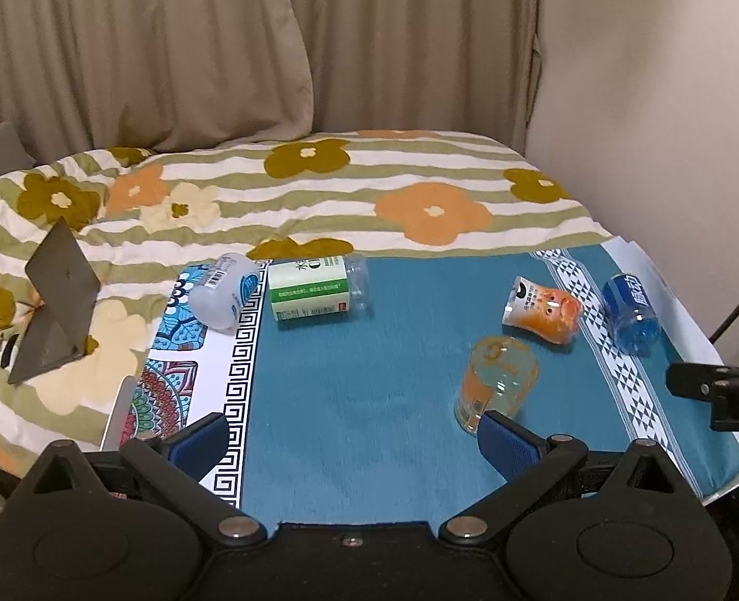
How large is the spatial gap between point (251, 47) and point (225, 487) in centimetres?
132.9

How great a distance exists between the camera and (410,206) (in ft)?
3.15

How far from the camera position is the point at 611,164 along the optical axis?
3.211 feet

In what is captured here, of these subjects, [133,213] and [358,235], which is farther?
[133,213]

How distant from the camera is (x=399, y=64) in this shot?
1263 millimetres

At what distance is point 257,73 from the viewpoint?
3.776 ft

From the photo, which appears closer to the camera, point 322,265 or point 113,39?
point 322,265

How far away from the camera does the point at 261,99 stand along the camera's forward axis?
4.034 ft

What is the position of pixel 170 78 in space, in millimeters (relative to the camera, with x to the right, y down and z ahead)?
(-716, -836, 1115)

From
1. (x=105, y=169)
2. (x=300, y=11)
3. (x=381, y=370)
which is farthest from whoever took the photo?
(x=105, y=169)

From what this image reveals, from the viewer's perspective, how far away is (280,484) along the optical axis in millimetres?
299

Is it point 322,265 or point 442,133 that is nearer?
point 322,265

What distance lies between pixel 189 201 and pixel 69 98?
2.676ft

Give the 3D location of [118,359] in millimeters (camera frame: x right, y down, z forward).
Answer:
(-463, 101, 602)

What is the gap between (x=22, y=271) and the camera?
70.1cm

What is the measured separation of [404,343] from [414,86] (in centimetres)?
129.1

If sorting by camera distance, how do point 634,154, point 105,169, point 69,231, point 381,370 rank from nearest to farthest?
point 381,370, point 69,231, point 634,154, point 105,169

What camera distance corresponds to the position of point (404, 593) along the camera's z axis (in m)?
0.04

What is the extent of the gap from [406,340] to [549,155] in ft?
4.10

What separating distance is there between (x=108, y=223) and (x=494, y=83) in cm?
148.7

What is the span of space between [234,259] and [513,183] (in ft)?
3.07

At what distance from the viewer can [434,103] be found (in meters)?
1.40

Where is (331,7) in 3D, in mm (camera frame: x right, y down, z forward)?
(-119, -1046, 1081)
